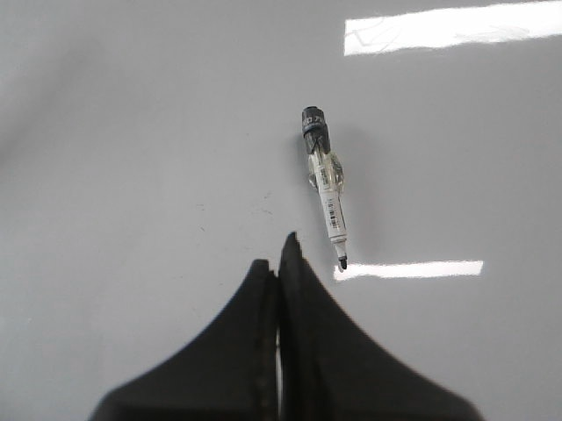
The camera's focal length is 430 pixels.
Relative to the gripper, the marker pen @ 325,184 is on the right.
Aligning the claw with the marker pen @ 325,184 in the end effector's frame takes 1.5 inches right and 1.7 inches down.
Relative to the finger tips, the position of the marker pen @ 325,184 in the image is higher.
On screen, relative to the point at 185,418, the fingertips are higher.
